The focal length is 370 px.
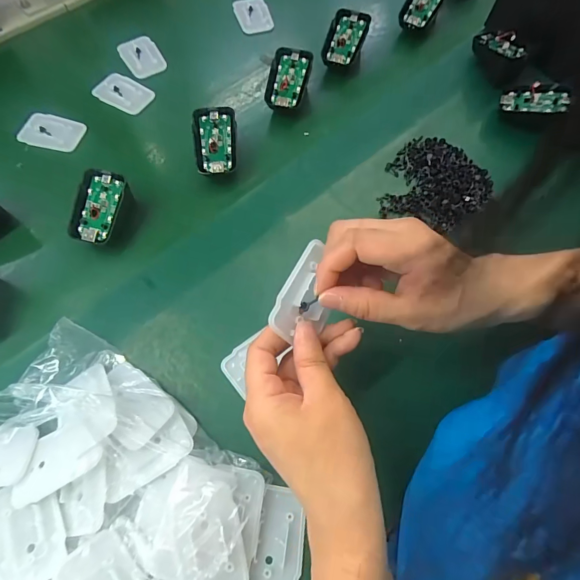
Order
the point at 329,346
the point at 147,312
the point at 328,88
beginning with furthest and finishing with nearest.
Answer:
1. the point at 328,88
2. the point at 147,312
3. the point at 329,346

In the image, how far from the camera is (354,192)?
0.388m

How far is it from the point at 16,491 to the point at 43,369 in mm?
85

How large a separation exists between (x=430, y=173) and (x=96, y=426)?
1.253 ft

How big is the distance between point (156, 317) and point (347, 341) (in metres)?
0.181

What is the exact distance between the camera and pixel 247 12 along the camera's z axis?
495 millimetres

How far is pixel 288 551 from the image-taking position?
262 mm

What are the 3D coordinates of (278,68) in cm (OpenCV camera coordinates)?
(-1.3, -25.1, 41.7)

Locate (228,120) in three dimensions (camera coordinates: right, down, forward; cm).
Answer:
(-6.4, -17.6, 38.3)

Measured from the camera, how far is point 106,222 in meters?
0.347

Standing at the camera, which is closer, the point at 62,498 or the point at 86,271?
the point at 62,498

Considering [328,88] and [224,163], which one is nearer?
[224,163]

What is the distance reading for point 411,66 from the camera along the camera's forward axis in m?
0.472

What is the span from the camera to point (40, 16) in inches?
19.36

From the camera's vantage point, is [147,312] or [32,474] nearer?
[32,474]

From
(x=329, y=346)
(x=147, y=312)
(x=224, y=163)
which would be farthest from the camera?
(x=224, y=163)

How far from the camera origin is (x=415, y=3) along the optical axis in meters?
0.471

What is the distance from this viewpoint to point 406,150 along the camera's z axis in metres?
0.401

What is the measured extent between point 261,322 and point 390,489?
0.544 feet

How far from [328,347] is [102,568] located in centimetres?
20.4

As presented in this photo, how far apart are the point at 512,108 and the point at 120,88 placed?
44.9 centimetres

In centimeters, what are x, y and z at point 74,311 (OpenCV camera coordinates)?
(-20.1, 2.0, 34.3)

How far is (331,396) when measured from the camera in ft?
0.652
